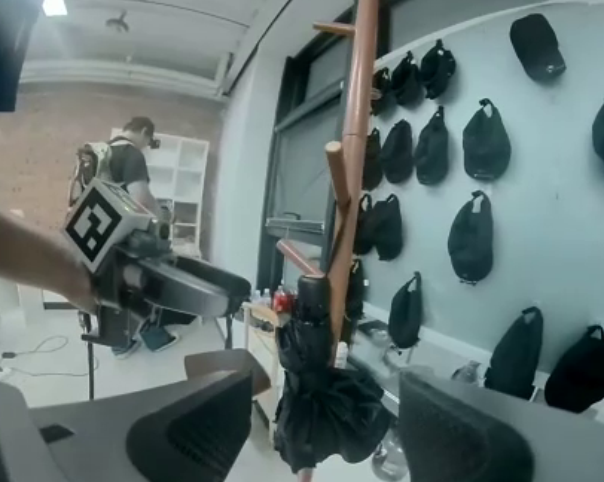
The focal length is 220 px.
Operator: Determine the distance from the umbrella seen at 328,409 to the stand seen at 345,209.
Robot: approximately 25.5 centimetres
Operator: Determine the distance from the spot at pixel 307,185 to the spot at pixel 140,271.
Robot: approximately 127.1 centimetres
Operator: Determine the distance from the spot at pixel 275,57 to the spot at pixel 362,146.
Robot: approximately 214.3 centimetres
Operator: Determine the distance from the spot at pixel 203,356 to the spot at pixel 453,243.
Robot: approximately 119.1 centimetres
